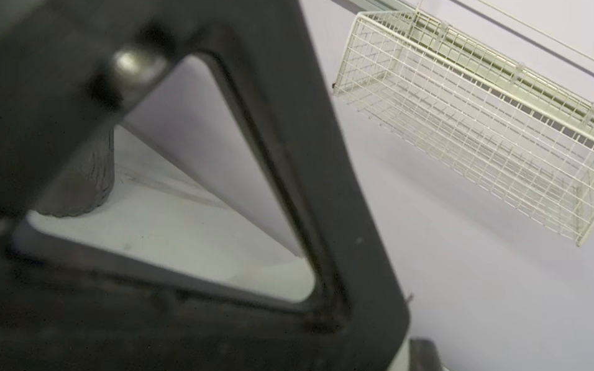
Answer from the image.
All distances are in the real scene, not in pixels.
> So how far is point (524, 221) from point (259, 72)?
534 mm
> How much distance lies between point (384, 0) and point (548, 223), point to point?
335 mm
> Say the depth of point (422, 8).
480 mm
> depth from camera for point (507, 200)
497 mm
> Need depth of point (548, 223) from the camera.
474 mm
